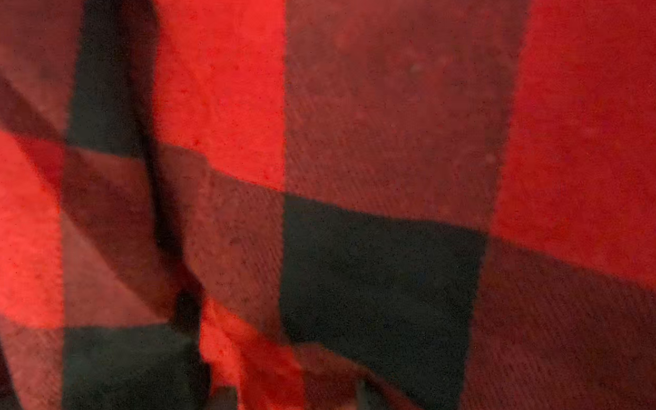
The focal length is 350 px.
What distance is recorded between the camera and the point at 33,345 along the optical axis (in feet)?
0.270

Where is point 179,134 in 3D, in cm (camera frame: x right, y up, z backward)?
(-3.7, 1.6, -8.5)

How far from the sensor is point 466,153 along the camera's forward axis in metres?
0.071

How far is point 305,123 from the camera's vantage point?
74 millimetres

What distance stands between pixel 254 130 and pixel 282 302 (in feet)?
0.133

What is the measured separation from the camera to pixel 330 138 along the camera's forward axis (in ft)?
0.244

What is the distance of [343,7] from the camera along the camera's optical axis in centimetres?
6.4

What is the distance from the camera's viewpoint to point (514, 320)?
0.255ft

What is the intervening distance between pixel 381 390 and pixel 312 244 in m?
0.040

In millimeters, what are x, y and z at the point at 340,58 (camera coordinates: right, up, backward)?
(2, 26, -68)

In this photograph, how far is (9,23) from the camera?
60 mm

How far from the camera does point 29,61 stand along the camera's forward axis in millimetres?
63

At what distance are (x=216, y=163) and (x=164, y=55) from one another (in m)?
0.026

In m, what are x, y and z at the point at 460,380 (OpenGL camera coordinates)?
(0.029, -0.036, -0.082)

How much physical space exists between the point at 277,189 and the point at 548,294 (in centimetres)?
5.8

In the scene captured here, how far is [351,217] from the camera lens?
7.8 cm

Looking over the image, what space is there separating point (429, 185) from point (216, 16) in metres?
0.054

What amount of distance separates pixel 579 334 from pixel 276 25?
0.082 m
